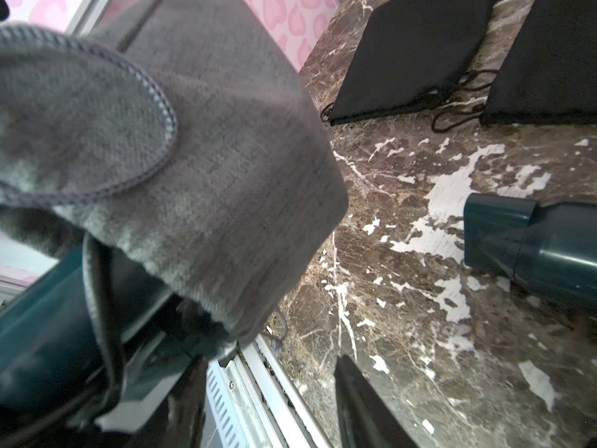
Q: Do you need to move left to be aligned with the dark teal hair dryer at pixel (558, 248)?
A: no
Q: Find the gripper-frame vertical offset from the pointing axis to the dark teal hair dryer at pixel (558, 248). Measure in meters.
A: up: 0.007 m
